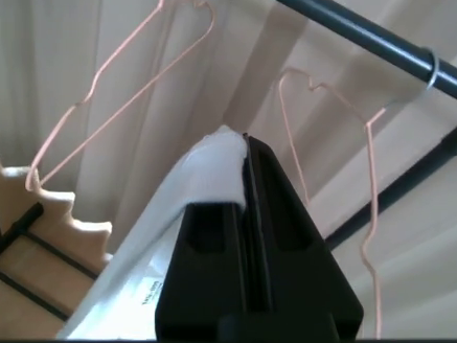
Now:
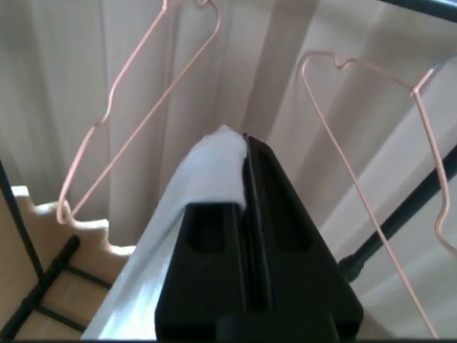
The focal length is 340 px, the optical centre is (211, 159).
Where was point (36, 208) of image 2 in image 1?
[3, 170]
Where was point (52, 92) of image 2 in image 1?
[39, 58]
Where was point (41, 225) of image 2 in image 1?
[6, 187]
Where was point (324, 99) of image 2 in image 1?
[299, 115]
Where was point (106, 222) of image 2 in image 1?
[72, 195]
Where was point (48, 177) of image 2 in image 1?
[21, 142]
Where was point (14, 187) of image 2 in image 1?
out of view
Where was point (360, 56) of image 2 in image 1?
[337, 81]
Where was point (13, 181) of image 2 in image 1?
out of view
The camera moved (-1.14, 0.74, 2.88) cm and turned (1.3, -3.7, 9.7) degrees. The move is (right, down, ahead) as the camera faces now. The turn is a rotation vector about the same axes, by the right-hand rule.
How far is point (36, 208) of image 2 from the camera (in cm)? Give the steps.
In image 1: (3, 170)
Lens distortion: small
Corrected for the turn = (3, 170) rotated by (-1.3, 3.7, -9.7) degrees = (37, 209)
Shift in x = 37 - 36 = 1 px, too small to triangulate
Depth ≈ 141.9 cm
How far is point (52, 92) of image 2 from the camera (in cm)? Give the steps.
In image 1: (39, 58)
Lens distortion: small
Corrected for the turn = (39, 58) rotated by (-1.3, 3.7, -9.7) degrees = (53, 97)
Shift in y = 97 - 92 = 5 px, too small to triangulate
Depth ≈ 88.8 cm
